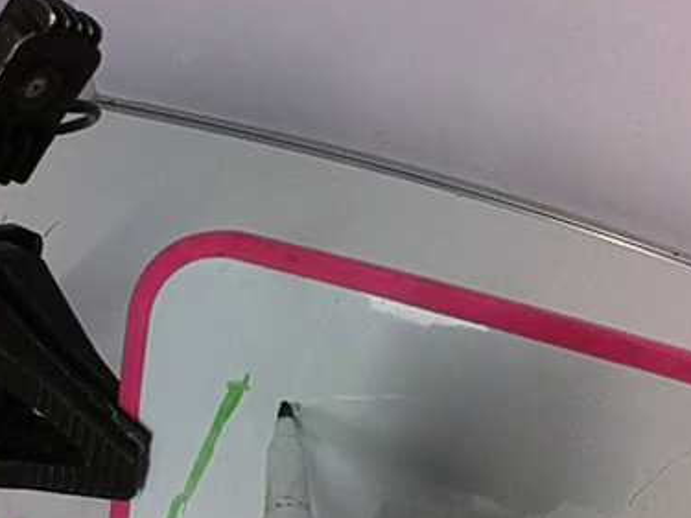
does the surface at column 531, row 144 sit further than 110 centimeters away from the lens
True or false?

False

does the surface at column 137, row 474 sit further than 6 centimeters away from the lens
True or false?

True

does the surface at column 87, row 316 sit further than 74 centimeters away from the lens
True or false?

False

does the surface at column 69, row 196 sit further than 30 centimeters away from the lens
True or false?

True

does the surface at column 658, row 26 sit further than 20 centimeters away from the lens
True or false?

True

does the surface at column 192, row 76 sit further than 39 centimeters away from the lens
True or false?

True

